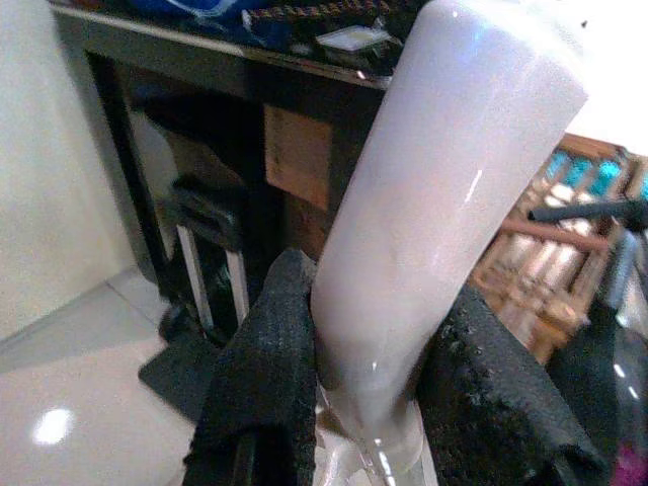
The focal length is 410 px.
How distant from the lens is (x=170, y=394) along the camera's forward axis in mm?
843

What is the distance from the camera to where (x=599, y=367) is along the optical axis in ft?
2.167

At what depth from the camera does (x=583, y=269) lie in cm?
57.3

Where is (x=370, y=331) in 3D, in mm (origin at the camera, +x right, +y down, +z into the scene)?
(7, 15, 68)

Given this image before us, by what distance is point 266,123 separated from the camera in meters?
0.702

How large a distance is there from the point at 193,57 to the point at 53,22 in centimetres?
47.1

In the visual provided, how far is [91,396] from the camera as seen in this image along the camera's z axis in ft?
2.892

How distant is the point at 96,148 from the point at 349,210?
1.090 meters

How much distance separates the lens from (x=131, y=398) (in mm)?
880

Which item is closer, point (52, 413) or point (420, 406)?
point (420, 406)

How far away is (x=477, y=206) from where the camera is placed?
6.2 centimetres

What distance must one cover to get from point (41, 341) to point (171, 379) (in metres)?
0.388

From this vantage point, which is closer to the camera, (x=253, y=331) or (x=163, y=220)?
(x=253, y=331)

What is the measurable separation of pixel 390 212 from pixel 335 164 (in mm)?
465

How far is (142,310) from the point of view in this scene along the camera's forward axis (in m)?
1.058

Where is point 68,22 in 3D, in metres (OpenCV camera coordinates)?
(-0.492, -0.421, 0.767)

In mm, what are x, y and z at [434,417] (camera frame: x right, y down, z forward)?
(19, 30, 70)

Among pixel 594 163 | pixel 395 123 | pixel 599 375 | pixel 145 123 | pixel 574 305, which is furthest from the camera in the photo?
pixel 145 123

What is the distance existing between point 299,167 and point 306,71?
0.804 feet

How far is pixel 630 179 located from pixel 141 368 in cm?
106.2

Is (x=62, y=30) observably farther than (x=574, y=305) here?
Yes

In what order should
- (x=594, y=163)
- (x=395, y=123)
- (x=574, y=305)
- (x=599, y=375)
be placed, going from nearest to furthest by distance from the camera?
(x=395, y=123) < (x=574, y=305) < (x=599, y=375) < (x=594, y=163)

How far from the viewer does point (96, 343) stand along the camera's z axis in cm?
97.8
